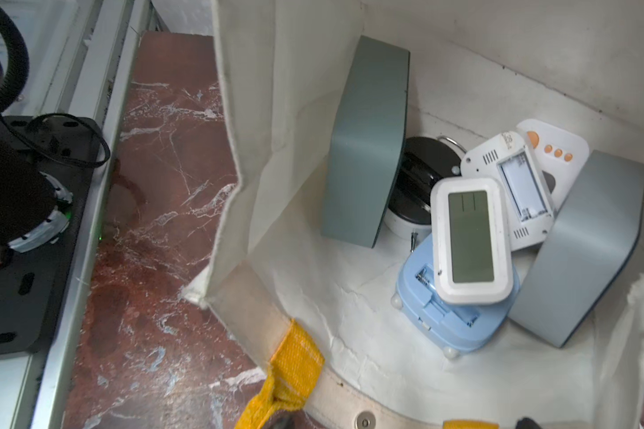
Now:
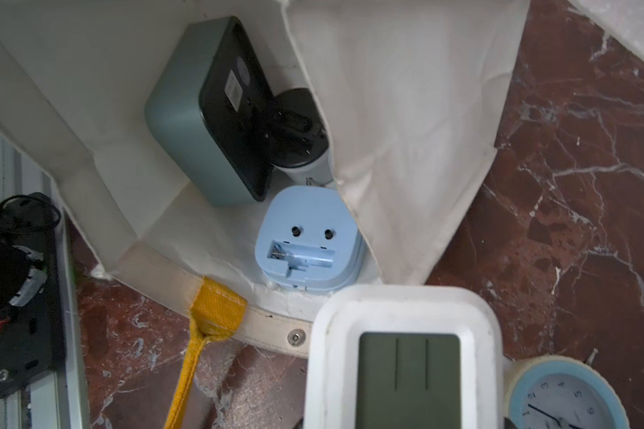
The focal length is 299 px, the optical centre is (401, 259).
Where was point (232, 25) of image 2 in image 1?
[409, 61]
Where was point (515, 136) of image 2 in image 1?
hidden
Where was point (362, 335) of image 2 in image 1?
moved
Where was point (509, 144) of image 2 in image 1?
hidden
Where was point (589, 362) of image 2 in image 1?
out of view
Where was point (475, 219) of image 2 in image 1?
hidden
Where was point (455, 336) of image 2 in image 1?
moved
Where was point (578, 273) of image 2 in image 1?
out of view
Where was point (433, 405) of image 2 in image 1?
moved
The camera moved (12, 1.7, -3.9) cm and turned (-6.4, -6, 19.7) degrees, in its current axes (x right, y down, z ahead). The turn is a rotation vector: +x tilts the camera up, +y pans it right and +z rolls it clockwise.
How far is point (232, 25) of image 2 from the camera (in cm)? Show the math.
Same point in image 1: (409, 61)
Lens distortion: small, but non-square pixels can throw off triangulation
Depth by eye ≈ 26.3 cm
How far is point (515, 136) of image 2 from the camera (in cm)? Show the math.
Same point in image 1: hidden, so can't triangulate
Depth by eye ≈ 35.2 cm
